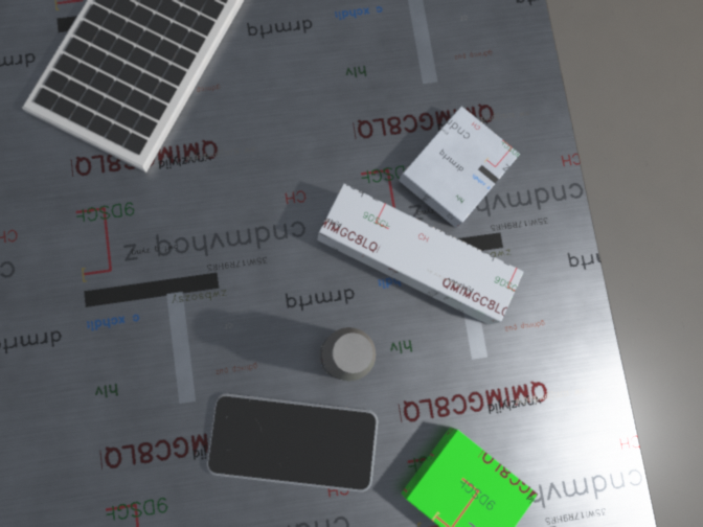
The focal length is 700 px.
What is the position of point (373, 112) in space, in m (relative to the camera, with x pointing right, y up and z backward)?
(0.022, 0.147, -0.678)

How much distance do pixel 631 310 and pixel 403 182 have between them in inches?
41.73

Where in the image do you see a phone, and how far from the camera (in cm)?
(292,442), 61.8 cm

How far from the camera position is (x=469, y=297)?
24.29 inches

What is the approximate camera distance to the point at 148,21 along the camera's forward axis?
659 mm

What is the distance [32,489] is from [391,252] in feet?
1.245

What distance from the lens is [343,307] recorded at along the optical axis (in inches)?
25.49

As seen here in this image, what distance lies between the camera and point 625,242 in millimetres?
1569

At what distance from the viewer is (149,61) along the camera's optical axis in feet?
2.145

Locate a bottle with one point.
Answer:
(347, 354)

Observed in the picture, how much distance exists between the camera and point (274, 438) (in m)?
0.617

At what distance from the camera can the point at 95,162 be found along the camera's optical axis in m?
0.649

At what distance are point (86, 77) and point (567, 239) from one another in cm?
48.1

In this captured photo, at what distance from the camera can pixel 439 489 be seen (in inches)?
23.70

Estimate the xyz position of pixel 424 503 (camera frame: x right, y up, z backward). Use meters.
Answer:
(0.062, -0.205, -0.599)

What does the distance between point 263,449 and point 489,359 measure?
222 mm

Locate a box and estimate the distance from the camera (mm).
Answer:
[458, 166], 649 mm
